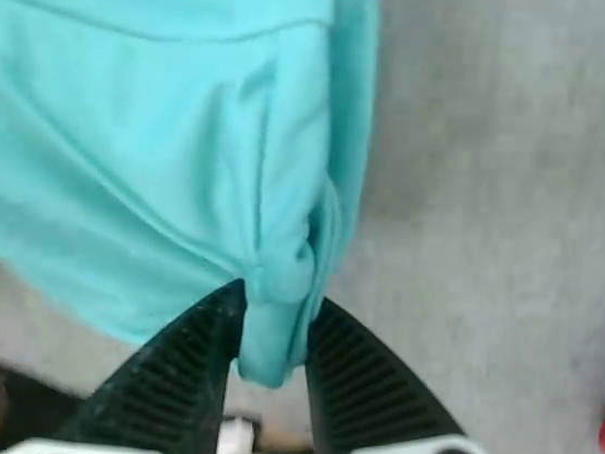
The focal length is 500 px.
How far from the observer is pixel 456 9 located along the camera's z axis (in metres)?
0.13

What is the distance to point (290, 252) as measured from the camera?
0.12 meters

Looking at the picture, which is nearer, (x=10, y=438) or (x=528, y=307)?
(x=528, y=307)

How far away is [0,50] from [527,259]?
7.21 inches

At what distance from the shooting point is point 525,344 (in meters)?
0.21

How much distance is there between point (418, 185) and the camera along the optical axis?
0.17 m

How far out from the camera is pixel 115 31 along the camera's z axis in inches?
5.30

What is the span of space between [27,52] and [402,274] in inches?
5.64

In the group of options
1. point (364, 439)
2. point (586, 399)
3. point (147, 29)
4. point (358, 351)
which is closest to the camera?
point (364, 439)

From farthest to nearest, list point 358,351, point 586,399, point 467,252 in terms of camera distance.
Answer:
1. point 586,399
2. point 467,252
3. point 358,351

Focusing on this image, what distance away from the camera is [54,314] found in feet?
0.71

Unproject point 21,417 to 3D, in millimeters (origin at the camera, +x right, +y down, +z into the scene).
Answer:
(-141, 96, 248)

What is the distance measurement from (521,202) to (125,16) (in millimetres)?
134

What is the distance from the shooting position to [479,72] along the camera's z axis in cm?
14.2

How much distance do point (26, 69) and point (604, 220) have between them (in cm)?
18.8

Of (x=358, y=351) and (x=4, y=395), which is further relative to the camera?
(x=4, y=395)

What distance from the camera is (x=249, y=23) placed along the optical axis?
12.8 cm

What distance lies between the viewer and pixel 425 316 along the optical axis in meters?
0.21

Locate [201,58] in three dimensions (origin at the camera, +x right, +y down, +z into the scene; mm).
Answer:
(-27, -45, 134)

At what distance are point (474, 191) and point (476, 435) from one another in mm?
156

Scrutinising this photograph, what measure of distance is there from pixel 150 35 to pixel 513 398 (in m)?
0.22

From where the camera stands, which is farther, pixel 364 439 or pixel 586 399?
pixel 586 399

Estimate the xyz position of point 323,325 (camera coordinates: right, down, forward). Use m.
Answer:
(0.005, 0.023, 0.117)
